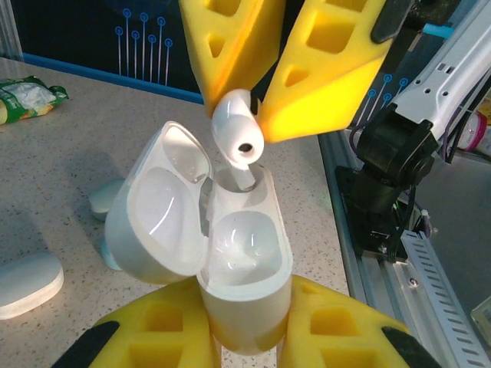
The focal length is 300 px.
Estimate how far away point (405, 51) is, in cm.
13.0
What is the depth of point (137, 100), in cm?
59.6
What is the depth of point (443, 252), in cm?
42.0
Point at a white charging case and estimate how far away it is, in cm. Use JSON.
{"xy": [247, 264], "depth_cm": 6.6}
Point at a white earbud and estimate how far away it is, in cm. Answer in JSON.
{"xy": [237, 134], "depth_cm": 7.6}
